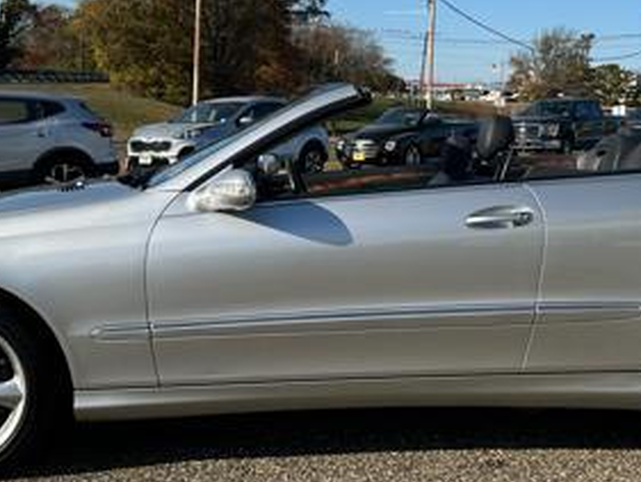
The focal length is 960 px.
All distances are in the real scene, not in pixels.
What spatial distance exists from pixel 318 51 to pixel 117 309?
62232mm

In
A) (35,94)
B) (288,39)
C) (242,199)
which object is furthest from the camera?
(288,39)

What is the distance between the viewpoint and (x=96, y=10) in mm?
52062

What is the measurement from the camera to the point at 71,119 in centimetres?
1304

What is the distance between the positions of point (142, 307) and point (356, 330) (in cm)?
75

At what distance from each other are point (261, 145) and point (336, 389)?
36.4 inches

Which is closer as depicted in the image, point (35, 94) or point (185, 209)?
point (185, 209)

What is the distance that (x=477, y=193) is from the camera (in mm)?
3500

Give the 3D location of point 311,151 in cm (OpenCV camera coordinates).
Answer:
(-4, -38, 404)

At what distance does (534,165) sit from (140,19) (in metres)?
49.8

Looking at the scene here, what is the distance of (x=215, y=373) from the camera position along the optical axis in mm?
3472

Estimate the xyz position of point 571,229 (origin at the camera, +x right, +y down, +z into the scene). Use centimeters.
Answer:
(91, -4, 345)

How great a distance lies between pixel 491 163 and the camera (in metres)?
3.76

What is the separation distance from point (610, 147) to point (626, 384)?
1.00 meters

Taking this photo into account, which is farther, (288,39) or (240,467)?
(288,39)

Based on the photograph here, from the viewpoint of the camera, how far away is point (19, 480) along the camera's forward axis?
352cm

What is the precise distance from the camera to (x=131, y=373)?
347 centimetres

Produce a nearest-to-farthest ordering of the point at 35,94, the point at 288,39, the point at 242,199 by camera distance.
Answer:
1. the point at 242,199
2. the point at 35,94
3. the point at 288,39

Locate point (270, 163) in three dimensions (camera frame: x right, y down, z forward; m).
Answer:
(-0.20, -0.31, 3.86)

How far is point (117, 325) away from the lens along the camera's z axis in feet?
11.2

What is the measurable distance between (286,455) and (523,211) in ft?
4.17

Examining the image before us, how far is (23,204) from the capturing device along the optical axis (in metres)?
3.71
